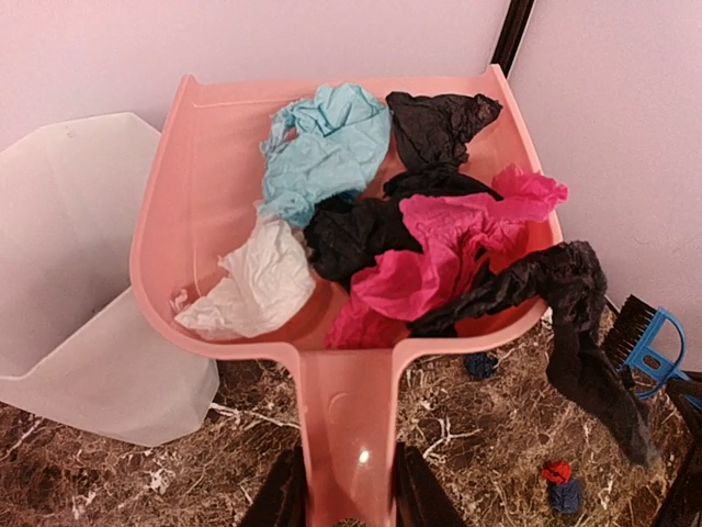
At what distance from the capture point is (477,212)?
0.315ft

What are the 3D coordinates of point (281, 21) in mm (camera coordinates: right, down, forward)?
(-66, -268, 352)

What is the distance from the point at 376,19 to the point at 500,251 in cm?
44.7

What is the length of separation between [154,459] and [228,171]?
363 mm

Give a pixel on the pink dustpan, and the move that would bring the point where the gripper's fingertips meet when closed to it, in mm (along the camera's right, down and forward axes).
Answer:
(181, 220), offset (-64, -71, 43)

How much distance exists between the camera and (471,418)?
41.6cm

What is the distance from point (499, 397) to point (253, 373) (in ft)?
1.017

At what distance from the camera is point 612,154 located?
508 millimetres

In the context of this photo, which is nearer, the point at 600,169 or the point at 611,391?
the point at 611,391

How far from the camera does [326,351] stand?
0.098 m

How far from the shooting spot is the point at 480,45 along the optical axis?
56.2cm

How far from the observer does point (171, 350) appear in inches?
8.78

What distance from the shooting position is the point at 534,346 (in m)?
0.486

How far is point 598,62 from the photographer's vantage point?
0.456 m

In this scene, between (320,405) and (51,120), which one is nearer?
(320,405)

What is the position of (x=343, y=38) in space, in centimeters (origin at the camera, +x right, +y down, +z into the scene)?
(0.3, -28.3, 41.5)

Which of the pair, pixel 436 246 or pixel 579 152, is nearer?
pixel 436 246

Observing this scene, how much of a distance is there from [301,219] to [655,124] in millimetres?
621
